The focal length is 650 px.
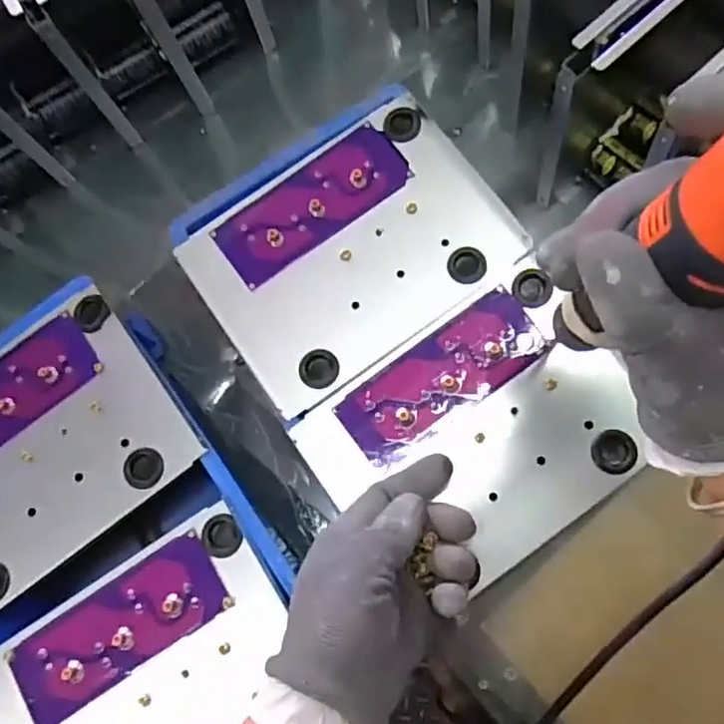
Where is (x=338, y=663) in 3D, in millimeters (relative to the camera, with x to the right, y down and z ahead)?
(-11, 138, 295)

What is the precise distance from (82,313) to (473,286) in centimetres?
26.5

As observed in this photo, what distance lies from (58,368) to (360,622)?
0.270 m

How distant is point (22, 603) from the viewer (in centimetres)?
41.6

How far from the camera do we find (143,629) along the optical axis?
0.394 metres

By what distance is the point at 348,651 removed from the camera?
298 mm

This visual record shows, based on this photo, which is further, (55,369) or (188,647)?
(55,369)

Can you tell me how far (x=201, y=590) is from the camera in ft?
1.295

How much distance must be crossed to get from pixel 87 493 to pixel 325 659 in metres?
0.211

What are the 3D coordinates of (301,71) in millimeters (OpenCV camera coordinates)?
(-58, -282, 627)

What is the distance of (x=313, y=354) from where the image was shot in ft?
1.393

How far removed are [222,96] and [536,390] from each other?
40.7 centimetres

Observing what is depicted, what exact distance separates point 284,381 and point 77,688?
22.1 cm

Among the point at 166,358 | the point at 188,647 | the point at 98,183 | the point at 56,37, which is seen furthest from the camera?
the point at 98,183

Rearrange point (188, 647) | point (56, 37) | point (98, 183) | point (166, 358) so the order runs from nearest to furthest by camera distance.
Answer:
1. point (188, 647)
2. point (56, 37)
3. point (166, 358)
4. point (98, 183)

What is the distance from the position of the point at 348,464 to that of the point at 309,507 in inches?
4.03

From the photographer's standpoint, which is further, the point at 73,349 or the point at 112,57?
the point at 112,57

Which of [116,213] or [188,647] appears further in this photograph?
[116,213]

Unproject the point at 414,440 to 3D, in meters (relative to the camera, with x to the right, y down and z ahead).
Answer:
(0.033, 0.049, 0.406)

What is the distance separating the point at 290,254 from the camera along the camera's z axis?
443mm

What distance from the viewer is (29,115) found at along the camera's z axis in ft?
1.745

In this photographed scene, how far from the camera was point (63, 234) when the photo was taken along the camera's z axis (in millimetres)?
577

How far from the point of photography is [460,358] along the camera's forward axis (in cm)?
41.4
